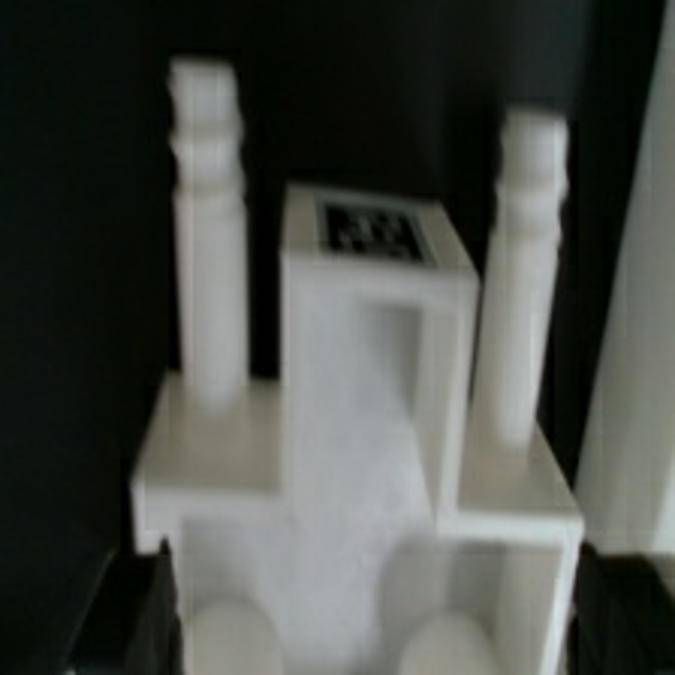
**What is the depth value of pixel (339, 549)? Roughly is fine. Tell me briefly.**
Maybe 6in.

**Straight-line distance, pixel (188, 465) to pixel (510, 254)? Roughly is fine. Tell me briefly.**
Roughly 3in.

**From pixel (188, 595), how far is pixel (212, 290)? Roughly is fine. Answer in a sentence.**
It's about 2in.

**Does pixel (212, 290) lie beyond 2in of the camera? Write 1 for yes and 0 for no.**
1

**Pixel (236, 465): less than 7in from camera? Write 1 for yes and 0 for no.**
1

